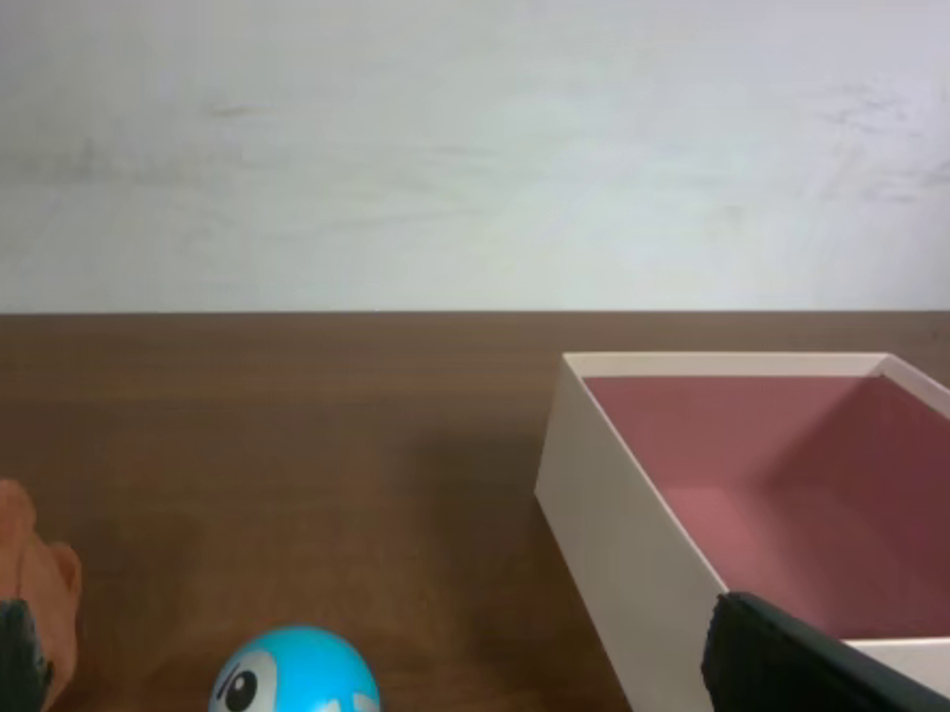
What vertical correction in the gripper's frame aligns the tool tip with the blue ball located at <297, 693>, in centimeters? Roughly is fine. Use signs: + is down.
11
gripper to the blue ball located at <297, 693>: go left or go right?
left
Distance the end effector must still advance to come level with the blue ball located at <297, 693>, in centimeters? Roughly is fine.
8
